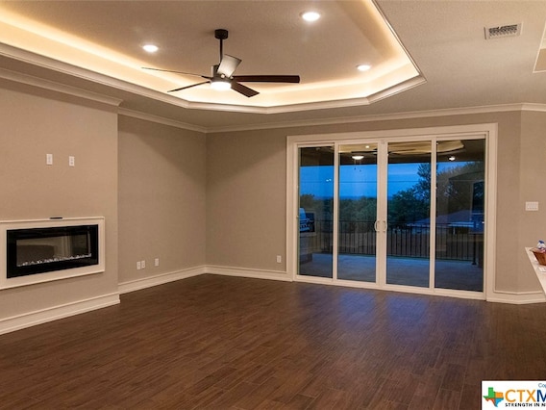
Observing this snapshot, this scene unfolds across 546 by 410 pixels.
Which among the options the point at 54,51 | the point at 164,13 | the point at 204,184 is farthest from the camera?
the point at 204,184

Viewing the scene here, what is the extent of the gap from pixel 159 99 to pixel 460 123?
4232 mm

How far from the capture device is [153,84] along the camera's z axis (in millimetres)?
5524

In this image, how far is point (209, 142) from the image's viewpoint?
774cm

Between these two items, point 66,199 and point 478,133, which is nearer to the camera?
point 66,199

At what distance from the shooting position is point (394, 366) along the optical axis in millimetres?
3548

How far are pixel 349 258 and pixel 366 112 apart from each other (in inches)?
92.5

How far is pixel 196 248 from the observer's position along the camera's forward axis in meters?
7.57

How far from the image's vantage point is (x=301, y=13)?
139 inches

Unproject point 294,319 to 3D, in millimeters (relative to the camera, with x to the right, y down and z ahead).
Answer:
(252, 1339, 4870)

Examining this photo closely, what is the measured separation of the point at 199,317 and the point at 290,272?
2.51m

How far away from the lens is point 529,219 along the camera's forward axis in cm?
575

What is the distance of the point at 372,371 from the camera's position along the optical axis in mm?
3427

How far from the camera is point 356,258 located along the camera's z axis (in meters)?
6.79

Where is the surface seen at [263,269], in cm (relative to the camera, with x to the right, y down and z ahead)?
(-16, 115, 732)

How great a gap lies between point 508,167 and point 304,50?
337 centimetres

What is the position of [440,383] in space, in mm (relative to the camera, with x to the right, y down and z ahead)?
(1289, 1373, 3228)

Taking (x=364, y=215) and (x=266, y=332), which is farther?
(x=364, y=215)

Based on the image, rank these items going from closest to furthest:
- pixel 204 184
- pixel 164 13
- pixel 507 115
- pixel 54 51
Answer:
pixel 164 13
pixel 54 51
pixel 507 115
pixel 204 184

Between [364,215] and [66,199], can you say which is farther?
[364,215]

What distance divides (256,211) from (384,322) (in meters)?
3.31

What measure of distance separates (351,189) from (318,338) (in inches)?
123

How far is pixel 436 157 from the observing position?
619 centimetres
